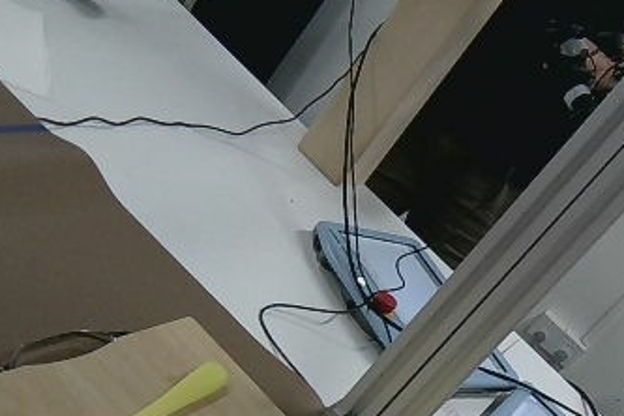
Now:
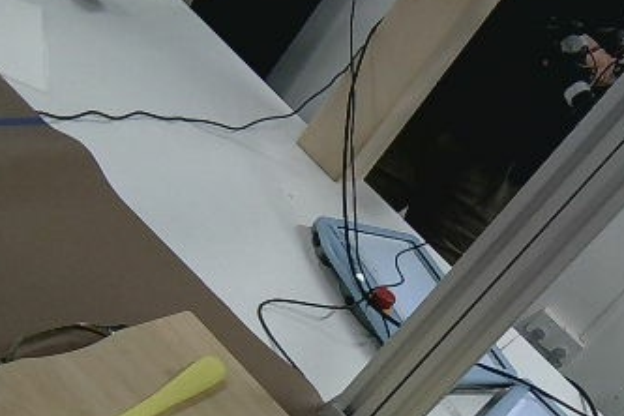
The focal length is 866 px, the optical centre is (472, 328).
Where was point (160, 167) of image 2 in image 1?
[161, 173]
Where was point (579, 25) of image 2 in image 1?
[579, 28]
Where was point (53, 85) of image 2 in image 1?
[54, 91]
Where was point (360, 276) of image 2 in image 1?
[361, 280]
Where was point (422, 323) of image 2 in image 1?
[424, 326]
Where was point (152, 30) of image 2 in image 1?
[153, 36]
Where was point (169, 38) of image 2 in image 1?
[170, 43]
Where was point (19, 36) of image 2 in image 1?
[20, 43]
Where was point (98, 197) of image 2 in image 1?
[99, 204]
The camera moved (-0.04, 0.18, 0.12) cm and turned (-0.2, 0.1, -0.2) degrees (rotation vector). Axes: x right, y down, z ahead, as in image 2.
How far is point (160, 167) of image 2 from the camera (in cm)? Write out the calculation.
Match in image 1: (161, 173)
Lens distortion: small
Without the rotation = (161, 173) rotated by (0.2, -0.1, 0.2) degrees = (160, 169)
Parallax in y = 169 - 167 = 2 px, too small to triangulate
Depth by eye ≈ 104.3 cm
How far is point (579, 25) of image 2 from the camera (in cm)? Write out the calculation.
Match in image 1: (579, 28)
Lens distortion: small
Without the rotation = (579, 28) rotated by (0.2, -0.1, 0.2) degrees = (579, 25)
Parallax in x = 579 - 579 = 0 px, too small to triangulate
Depth by eye ≈ 129.5 cm
